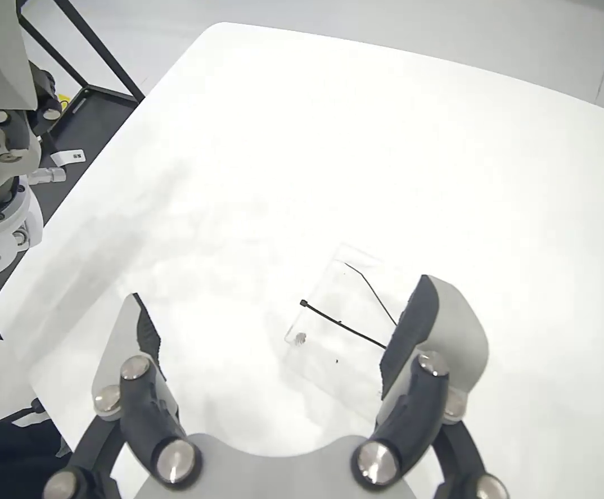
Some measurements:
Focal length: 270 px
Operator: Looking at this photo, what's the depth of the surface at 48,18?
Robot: about 2.088 meters
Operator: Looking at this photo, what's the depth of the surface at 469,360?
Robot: about 0.078 meters
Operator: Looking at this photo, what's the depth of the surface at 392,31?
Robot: about 1.163 meters
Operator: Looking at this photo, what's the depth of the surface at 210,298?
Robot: about 0.279 meters
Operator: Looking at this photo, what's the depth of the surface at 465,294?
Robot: about 0.234 meters
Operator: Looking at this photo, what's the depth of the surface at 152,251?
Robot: about 0.313 meters
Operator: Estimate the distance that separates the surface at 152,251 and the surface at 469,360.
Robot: about 0.327 meters
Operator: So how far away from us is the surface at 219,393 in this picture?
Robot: about 0.242 meters
